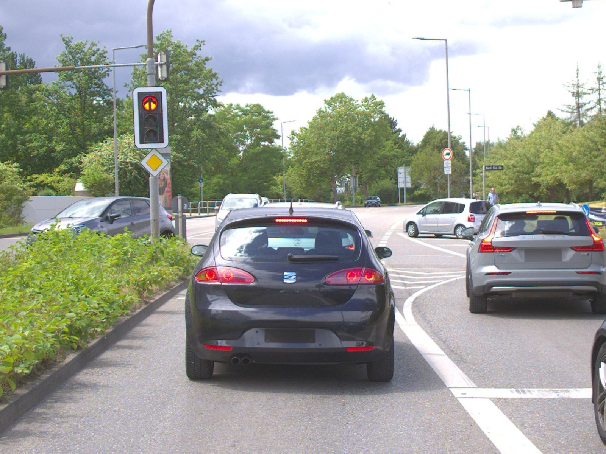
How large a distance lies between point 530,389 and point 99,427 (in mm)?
3686

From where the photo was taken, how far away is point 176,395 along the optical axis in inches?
398

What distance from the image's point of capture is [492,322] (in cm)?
1638

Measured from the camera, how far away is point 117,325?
38.4 feet

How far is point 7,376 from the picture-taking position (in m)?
8.81

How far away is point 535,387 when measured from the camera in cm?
1078

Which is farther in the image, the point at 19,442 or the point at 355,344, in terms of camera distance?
the point at 355,344

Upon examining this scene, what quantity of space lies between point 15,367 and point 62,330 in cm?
164

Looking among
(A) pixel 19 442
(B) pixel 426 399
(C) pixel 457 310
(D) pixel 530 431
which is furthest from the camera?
(C) pixel 457 310

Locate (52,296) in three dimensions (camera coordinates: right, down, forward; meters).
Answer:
(-2.61, 0.72, 13.48)

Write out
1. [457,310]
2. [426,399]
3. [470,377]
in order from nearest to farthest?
1. [426,399]
2. [470,377]
3. [457,310]

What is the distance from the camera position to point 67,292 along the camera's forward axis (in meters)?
14.1

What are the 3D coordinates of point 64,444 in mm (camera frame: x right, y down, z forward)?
(-1483, 1342, 8051)

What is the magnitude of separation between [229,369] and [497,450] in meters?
2.73

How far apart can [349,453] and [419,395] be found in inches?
97.3

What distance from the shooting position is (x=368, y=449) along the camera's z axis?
8.09 m

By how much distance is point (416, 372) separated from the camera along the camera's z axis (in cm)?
1165

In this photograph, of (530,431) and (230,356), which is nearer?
(530,431)

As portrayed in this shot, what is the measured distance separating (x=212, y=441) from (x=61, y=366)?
9.23ft

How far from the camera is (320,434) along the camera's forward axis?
8542mm

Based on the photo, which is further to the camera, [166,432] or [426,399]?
[426,399]

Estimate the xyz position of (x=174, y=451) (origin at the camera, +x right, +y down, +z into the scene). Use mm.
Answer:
(-785, 1356, 7896)

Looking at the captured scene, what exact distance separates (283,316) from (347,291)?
540 millimetres
